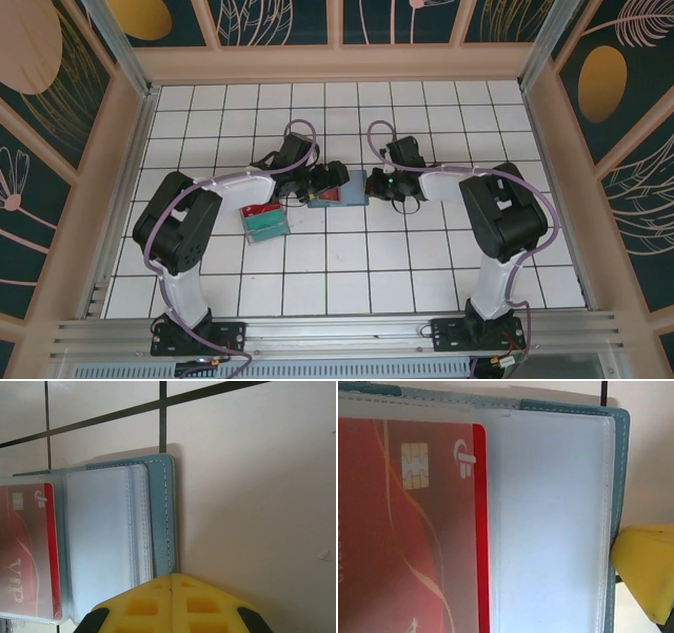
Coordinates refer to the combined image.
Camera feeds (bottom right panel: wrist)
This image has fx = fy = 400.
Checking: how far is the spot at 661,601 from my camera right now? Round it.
0.15 m
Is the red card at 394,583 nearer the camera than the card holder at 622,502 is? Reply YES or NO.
YES
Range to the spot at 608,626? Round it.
0.18 m
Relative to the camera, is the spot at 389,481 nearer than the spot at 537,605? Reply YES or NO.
YES
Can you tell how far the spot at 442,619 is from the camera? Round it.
0.11 m
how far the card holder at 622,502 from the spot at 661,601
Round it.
0.05 m
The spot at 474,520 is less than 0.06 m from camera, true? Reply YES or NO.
NO
